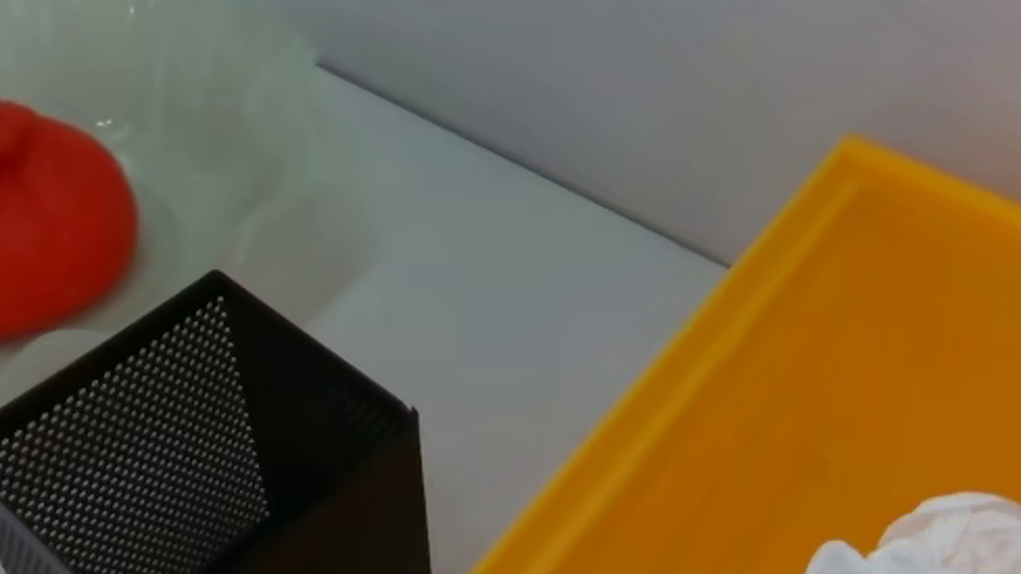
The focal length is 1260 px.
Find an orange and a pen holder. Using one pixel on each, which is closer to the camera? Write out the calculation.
Orange: pixel (17, 226), depth ≈ 41.3 cm
Pen holder: pixel (193, 497), depth ≈ 33.9 cm
Depths: 33.9 < 41.3
Closer to the camera: pen holder
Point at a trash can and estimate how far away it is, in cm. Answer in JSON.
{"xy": [758, 433], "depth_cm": 33.1}
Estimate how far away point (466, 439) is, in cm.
40.9
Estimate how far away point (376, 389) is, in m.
0.286
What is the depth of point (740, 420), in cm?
31.3
